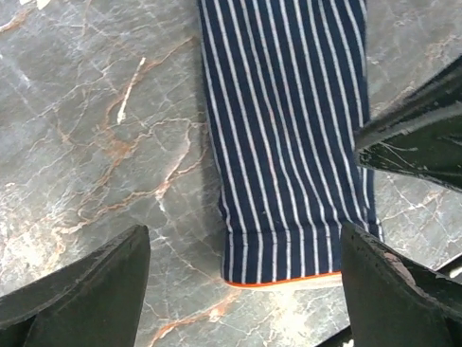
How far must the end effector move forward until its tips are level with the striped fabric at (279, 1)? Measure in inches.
4.9
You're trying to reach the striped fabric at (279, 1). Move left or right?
right
